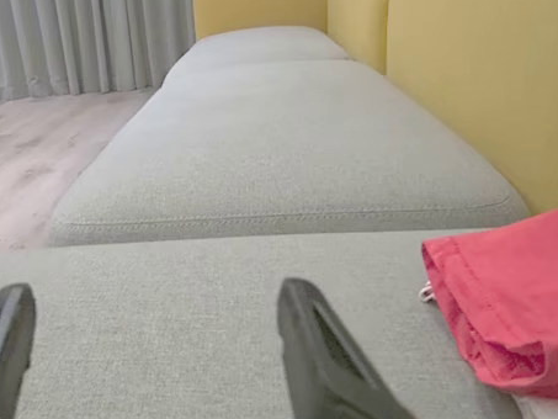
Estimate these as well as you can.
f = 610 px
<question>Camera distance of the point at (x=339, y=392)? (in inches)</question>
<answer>3.3 inches.</answer>
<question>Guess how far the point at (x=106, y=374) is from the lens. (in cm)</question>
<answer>30.0 centimetres.</answer>
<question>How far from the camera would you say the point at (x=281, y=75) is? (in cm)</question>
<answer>132.5 centimetres.</answer>
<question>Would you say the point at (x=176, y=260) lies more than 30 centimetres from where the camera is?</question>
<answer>Yes.</answer>
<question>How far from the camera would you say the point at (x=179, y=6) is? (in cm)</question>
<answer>355.8 centimetres.</answer>
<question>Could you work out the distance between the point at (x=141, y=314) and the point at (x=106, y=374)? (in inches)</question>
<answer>2.4 inches.</answer>
